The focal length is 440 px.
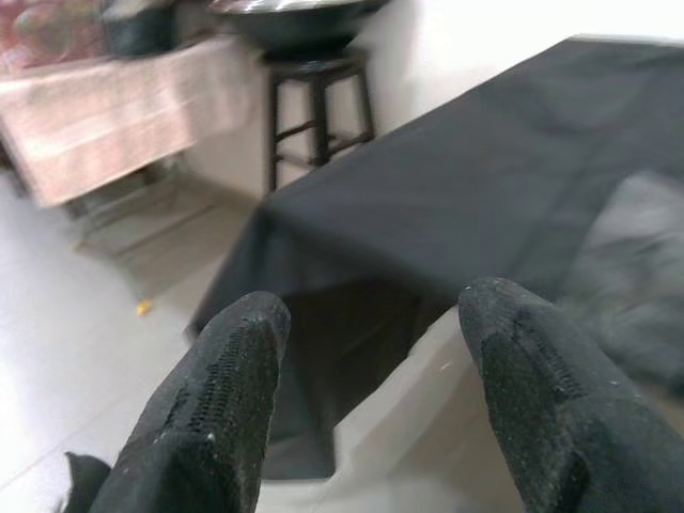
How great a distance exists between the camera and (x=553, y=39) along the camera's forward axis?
2.793 ft

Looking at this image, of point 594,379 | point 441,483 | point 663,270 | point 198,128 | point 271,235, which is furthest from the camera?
point 198,128

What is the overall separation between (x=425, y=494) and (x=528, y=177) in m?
0.69

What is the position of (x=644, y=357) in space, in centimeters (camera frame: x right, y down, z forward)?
(14.2, 4.8, 20.4)

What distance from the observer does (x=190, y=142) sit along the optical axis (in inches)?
40.70

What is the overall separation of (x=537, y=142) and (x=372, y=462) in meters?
0.70

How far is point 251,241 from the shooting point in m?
0.35

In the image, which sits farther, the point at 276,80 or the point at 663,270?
the point at 276,80

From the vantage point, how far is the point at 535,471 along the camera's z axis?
63 mm

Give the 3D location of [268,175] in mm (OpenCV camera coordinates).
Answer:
(-195, -206, 1126)

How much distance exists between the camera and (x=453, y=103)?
51.9cm

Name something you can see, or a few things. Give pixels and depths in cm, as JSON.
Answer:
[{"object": "cloth", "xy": [353, 257], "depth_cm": 29.7}]

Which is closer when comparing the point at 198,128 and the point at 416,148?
the point at 416,148

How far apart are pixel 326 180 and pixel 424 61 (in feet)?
2.57

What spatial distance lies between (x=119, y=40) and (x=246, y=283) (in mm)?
773

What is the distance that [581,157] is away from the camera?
1.240 ft

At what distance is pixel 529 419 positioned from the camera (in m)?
0.07

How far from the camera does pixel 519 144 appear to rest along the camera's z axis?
1.340ft
